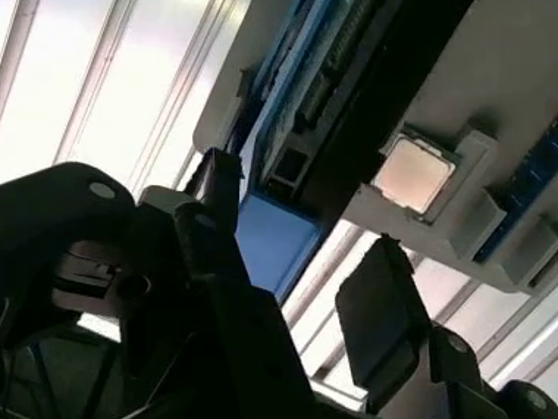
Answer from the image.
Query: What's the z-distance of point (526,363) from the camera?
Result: About 37.2 centimeters
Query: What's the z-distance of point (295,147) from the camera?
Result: About 14.1 centimeters
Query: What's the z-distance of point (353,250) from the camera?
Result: About 33.6 centimeters
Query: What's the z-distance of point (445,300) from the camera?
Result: About 35.2 centimeters
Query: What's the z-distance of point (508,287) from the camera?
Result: About 33.8 centimeters
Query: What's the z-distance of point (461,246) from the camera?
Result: About 30.7 centimeters
